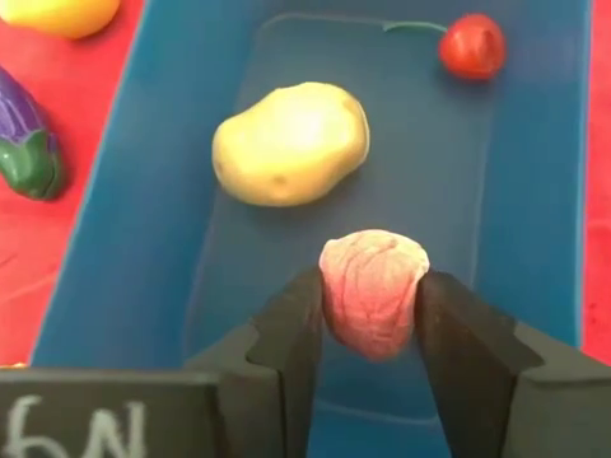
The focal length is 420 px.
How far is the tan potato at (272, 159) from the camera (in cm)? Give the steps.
Actual span ~ 5.8 cm
Edges: (225, 189), (359, 104)
Apparent span = sqrt((359 - 225)**2 + (189 - 104)**2) = 159 px
Distance from the camera = focal length * actual span / apparent span = 420 * 5.8 / 159 = 15.3 cm
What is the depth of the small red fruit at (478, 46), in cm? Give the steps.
Actual span ~ 2.6 cm
Edges: (438, 46), (505, 46)
Apparent span = 505 - 438 = 67 px
Distance from the camera = focal length * actual span / apparent span = 420 * 2.6 / 67 = 16.3 cm
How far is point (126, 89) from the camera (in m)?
0.119
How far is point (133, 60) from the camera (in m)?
0.120
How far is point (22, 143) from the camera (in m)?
0.166
